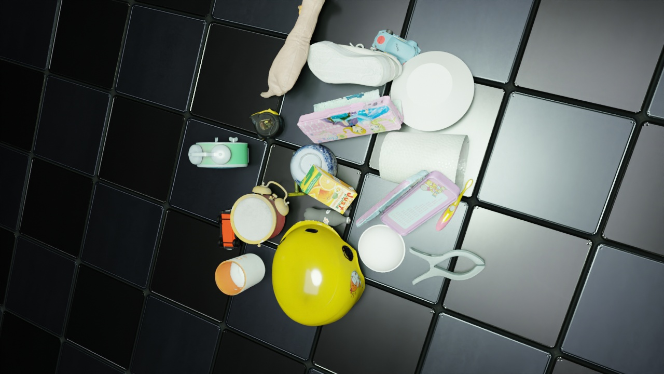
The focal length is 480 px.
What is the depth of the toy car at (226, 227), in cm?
119.4
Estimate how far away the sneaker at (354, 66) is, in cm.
105.9
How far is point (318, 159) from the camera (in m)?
1.083
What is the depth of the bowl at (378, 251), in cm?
107.8
